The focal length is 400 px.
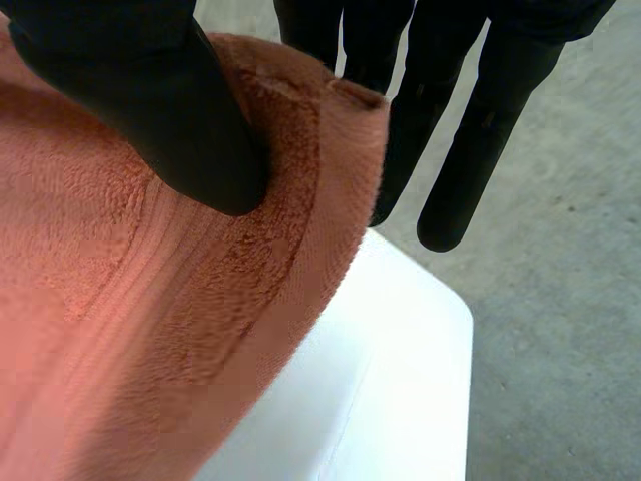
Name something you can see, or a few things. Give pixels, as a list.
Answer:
- grey concrete floor [561, 332]

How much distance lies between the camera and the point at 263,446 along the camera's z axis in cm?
30.1

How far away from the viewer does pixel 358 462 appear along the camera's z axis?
32.9cm
